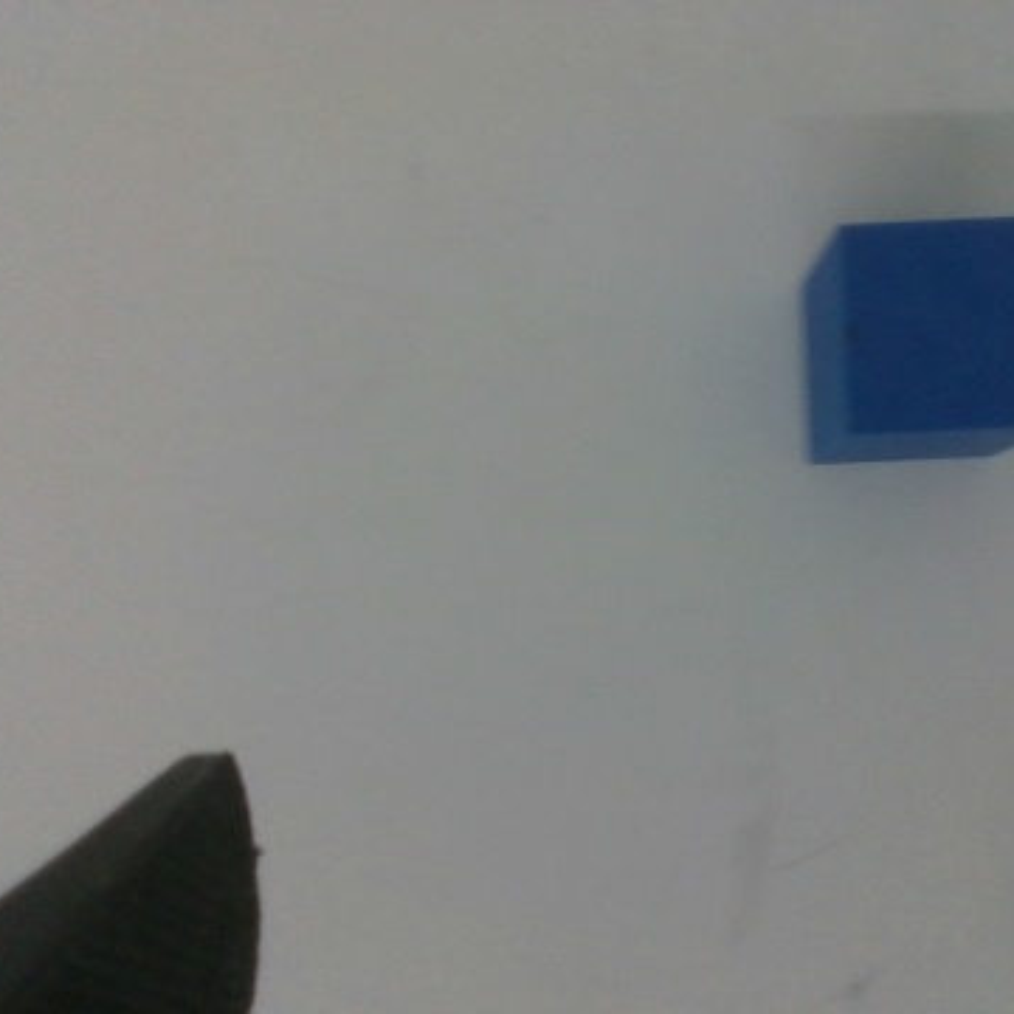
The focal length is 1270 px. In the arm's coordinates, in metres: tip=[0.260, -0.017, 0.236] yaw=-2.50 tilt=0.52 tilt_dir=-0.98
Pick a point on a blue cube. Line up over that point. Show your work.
Blue cube: pixel (930, 339)
Spot straight below the gripper: (623, 736)
Error right in the image ~ 0.073 m
Error up in the image ~ 0.088 m
Image right, in the arm's axes = (cos(yaw), sin(yaw)) = (cos(-2.50), sin(-2.50)) = (-0.801, -0.598)
Image up, in the arm's axes = (-sin(yaw), cos(yaw)) = (0.598, -0.801)
Move = error right * image right + error up * image up = 0.073 * (-0.801, -0.598) + 0.088 * (0.598, -0.801) = (-0.006, -0.114) m
Goal = tip + move = (0.260, -0.017) + (-0.006, -0.114) = (0.254, -0.131) m
Length of the move = sqrt((-0.006)**2 + (-0.114)**2) = 0.114 m
Lined up before moving (within 0.02 m)? 0.114 >= 0.02, so no
